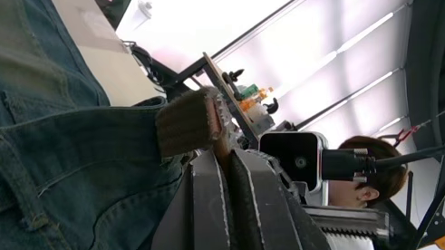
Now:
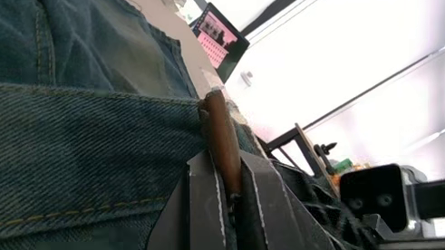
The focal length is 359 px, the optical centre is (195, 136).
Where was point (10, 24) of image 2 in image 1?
out of view
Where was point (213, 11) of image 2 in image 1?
out of view
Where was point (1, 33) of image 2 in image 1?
out of view
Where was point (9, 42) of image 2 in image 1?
out of view
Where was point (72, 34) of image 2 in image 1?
out of view
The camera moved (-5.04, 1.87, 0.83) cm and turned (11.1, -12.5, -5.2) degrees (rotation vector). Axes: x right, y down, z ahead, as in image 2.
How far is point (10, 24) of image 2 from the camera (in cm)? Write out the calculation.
Match in image 1: out of view, so can't triangulate
Depth: about 19.2 cm
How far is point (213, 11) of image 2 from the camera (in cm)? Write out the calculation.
Match in image 1: out of view, so can't triangulate
Depth: about 100.0 cm
